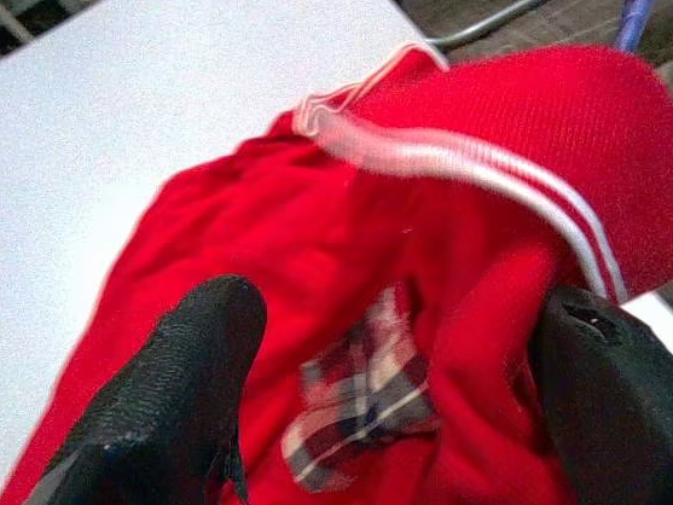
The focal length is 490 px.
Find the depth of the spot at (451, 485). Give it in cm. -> Approximately 8.7 centimetres.
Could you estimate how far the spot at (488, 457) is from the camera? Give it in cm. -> Maybe 8.2 centimetres.
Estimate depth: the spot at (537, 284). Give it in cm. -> About 7.9 centimetres.
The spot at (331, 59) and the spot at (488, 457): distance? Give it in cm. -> I get 41.3 centimetres.
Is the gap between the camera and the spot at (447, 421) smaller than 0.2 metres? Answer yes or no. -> yes
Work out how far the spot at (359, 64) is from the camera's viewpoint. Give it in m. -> It's 0.419 metres away.
